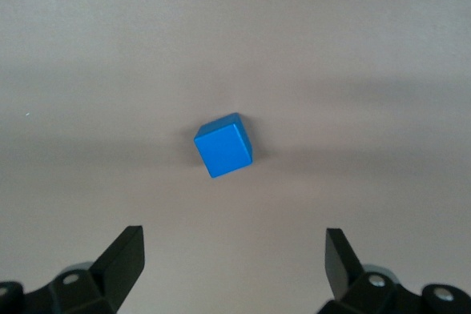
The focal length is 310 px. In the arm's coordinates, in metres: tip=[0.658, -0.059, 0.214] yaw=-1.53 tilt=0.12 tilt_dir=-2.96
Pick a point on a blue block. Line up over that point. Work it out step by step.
Blue block: at (224, 145)
Going straight down, the gripper lands at: (243, 142)
Error right in the image ≈ -0.020 m
Error up in the image ≈ -0.003 m
Image right, in the arm's axes = (cos(yaw), sin(yaw)) = (cos(-1.53), sin(-1.53)) = (0.041, -0.999)
Image up, in the arm's axes = (-sin(yaw), cos(yaw)) = (0.999, 0.041)
Move = error right × image right + error up × image up = -0.020 × (0.041, -0.999) + (-0.003) × (0.999, 0.041) = (-0.004, 0.020) m
Target = tip + move = (0.658, -0.059) + (-0.004, 0.020) = (0.654, -0.039) m
Length of the move = √((-0.004)² + 0.020²) = 0.02040 m
Lined up already (within 0.02 m)? 0.02040 ≥ 0.02, so no
